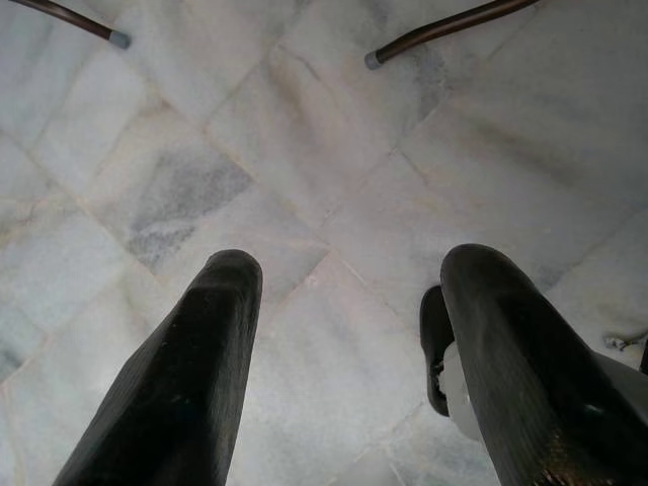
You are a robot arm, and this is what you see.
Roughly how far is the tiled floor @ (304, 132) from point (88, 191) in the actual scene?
16.1 inches.
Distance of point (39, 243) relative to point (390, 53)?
27.6 inches.
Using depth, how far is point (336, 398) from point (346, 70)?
20.8 inches.
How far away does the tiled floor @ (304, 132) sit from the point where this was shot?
26.6 inches.
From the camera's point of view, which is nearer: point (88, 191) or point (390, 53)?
Point (390, 53).
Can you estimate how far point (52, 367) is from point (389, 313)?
24.1 inches.
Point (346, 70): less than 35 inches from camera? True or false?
True.
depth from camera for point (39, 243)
29.7 inches.
